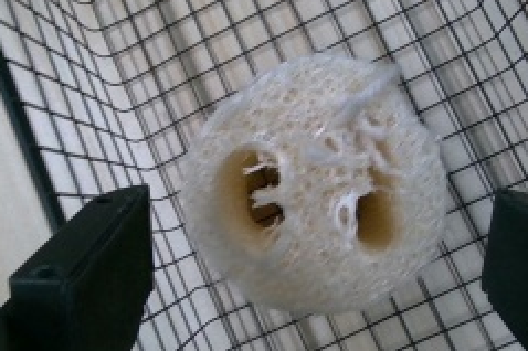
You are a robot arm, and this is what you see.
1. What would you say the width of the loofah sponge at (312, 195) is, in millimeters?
Something like 59 mm.
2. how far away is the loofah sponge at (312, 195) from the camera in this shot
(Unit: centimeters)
Depth: 11.0 cm.
